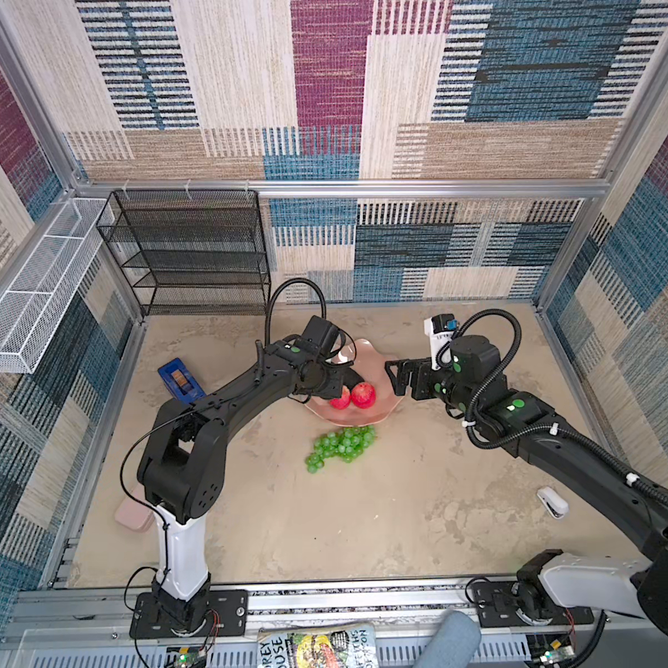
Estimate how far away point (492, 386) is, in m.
0.588
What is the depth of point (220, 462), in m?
0.524
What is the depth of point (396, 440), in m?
0.962
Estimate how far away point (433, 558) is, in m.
0.809
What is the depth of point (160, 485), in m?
0.514
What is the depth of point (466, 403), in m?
0.642
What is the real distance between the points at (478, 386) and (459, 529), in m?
0.384
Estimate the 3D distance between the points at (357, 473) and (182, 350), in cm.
57.8
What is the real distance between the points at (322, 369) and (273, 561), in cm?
38.0
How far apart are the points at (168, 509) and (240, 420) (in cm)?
14.1
